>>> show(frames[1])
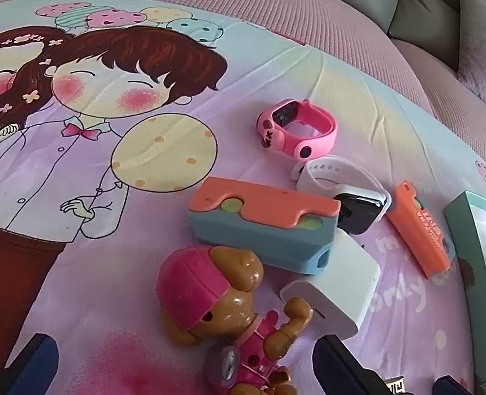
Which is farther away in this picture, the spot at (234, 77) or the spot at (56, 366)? The spot at (234, 77), by depth.
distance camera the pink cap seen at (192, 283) About 10.2 centimetres.
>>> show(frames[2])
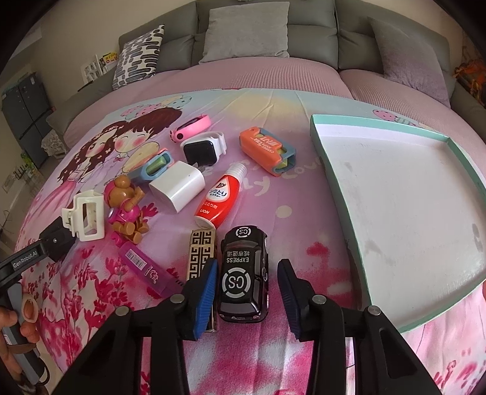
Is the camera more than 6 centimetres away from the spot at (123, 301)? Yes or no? yes
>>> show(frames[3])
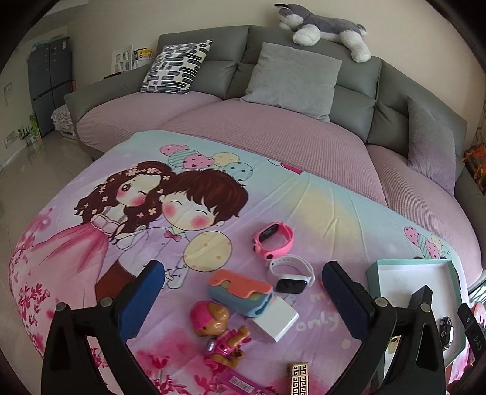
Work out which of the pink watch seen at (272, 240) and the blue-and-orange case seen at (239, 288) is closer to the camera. That would be the blue-and-orange case.
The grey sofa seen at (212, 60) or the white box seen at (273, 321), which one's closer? The white box is the nearer one.
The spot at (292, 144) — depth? 48.5 centimetres.
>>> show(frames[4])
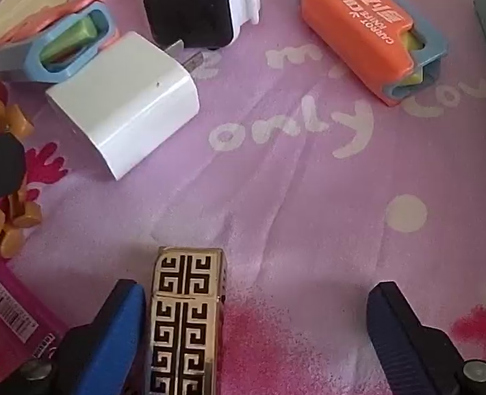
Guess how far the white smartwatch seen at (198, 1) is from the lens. Around 15.4 centimetres.
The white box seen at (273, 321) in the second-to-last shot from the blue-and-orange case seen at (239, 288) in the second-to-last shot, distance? Approximately 5.1 centimetres.
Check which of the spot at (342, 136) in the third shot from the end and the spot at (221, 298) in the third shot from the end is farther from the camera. That would be the spot at (342, 136) in the third shot from the end.
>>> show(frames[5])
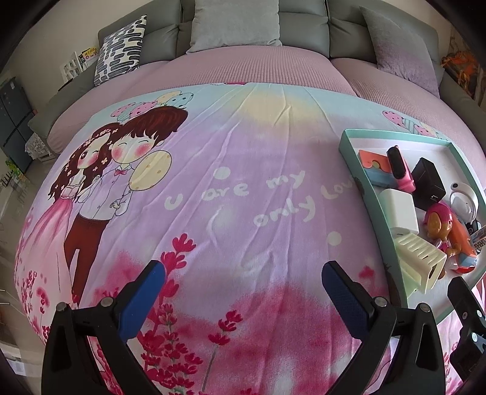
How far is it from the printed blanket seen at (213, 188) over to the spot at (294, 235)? My estimate is 9.5 centimetres.
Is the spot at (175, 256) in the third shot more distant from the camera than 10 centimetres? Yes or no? yes
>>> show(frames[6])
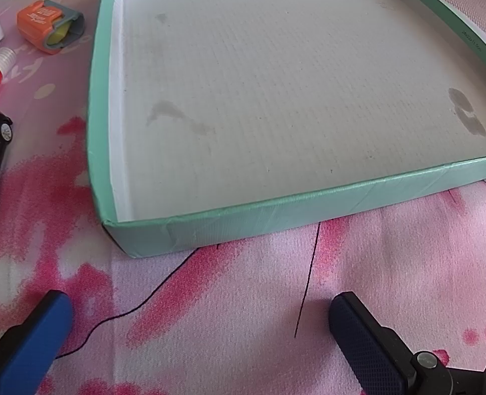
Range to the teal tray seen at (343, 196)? Estimated at 9.6 centimetres.
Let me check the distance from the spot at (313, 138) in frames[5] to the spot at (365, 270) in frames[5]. I get 17.0 centimetres.
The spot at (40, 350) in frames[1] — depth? Close to 7.6 centimetres.
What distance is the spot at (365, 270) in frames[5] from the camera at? I'd say 13.2 centimetres.
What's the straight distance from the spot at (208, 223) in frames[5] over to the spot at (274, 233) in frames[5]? It comes to 6.2 centimetres.
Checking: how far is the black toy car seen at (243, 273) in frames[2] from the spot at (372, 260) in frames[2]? It comes to 10.2 centimetres.
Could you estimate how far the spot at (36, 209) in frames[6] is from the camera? It's roughly 11.1 centimetres from the lens.
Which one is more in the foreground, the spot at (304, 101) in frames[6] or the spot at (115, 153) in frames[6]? The nearer one is the spot at (115, 153) in frames[6].
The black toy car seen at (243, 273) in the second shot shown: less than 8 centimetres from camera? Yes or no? no
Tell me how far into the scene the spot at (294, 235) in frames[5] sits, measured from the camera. Looks like 16.0 centimetres.
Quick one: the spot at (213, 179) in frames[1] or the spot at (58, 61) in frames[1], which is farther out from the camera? The spot at (58, 61) in frames[1] lies farther out.
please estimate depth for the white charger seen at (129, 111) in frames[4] Depth: 13.2 centimetres.
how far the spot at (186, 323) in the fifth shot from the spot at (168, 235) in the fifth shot Approximately 8.3 centimetres.
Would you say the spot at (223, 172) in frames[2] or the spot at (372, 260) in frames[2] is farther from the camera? The spot at (223, 172) in frames[2], it's more distant.
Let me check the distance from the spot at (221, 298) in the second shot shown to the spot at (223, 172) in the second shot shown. Just about 13.9 centimetres.
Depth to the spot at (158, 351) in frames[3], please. Around 14.5 centimetres.
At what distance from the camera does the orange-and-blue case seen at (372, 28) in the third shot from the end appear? Maybe 14.4 centimetres.
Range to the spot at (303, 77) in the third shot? It's roughly 63.6 centimetres from the lens.
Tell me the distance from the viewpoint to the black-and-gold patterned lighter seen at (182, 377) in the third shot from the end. 10.6 centimetres, roughly.
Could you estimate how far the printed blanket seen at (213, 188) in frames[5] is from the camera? Estimated at 19.3 centimetres.
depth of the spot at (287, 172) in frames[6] That's 13.0 centimetres.
